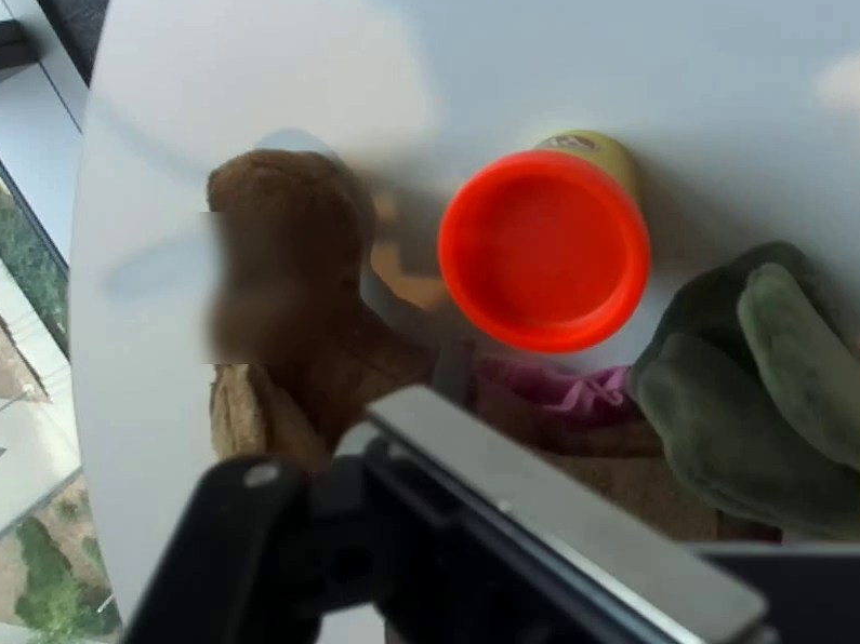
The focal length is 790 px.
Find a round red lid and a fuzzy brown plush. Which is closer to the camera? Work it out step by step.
Round red lid: pixel (548, 245), depth: about 19.5 cm
Fuzzy brown plush: pixel (302, 266), depth: about 22.3 cm
Compare the depths: 19.5 < 22.3
Answer: round red lid
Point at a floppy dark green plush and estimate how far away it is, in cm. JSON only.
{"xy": [766, 384], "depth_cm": 17.7}
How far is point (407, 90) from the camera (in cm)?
24.1
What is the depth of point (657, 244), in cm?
24.3
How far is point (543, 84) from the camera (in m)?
0.23
